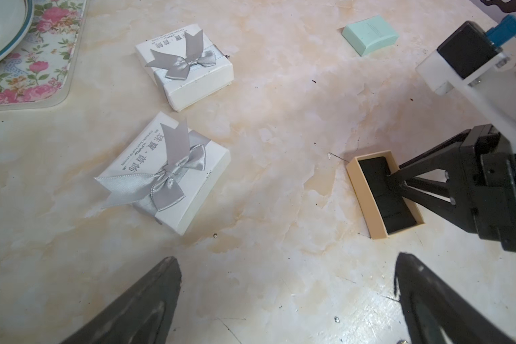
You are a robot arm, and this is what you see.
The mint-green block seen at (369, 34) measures 5.1 cm across.
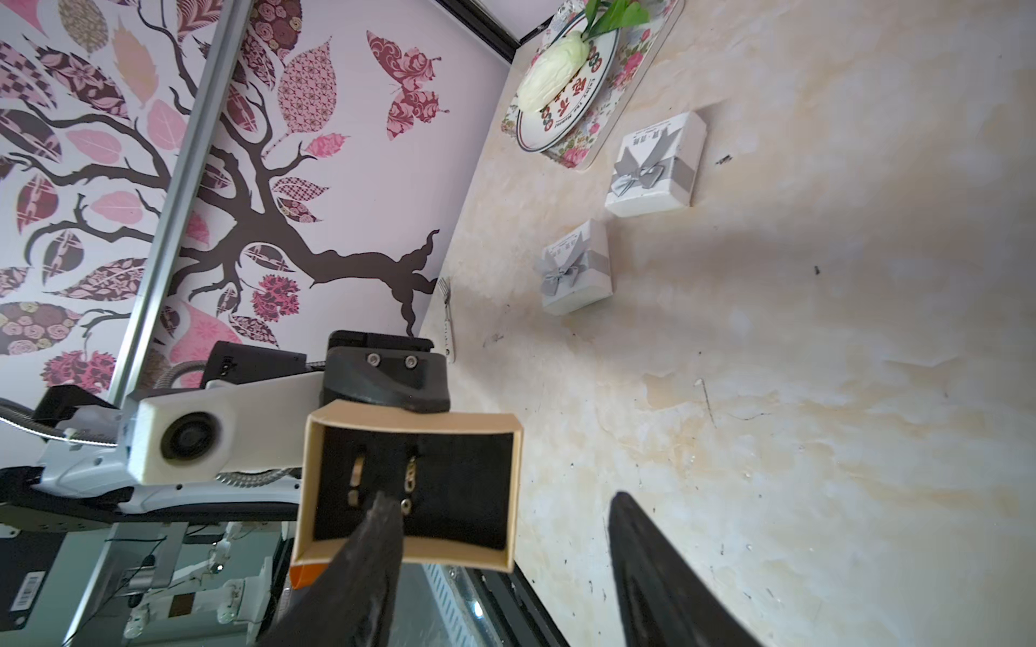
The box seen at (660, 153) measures 7.6 cm across.
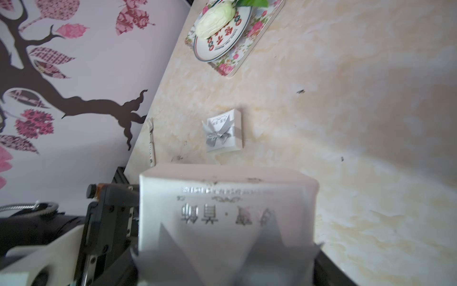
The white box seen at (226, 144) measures 7.3 cm across.
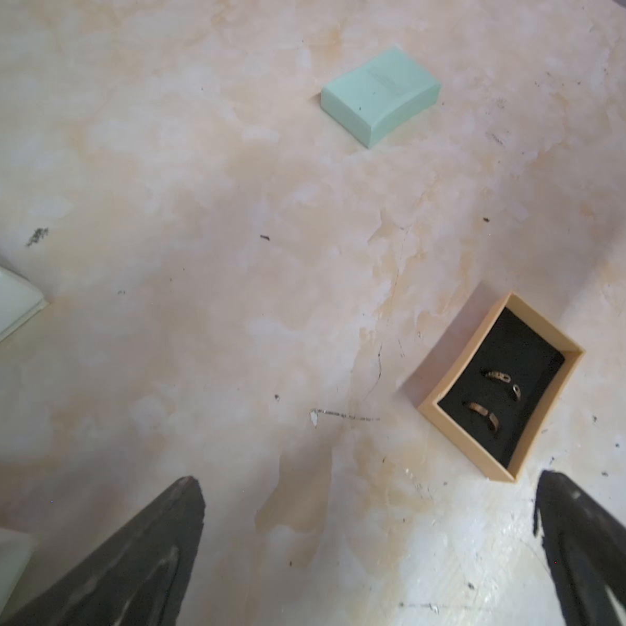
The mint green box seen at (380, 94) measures 5.0 cm across.
